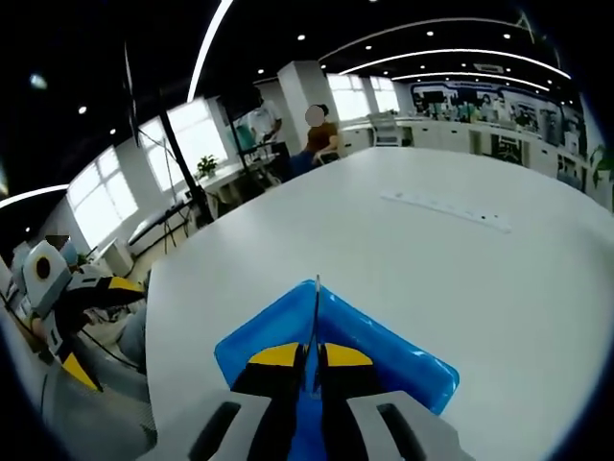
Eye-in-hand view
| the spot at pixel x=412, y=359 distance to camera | 0.11 meters |
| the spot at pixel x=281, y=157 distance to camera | 2.26 meters |
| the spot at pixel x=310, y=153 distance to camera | 2.01 meters |
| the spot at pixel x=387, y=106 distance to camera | 4.93 meters |
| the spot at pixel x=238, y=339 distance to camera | 0.17 meters |
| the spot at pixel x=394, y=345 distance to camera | 0.13 meters |
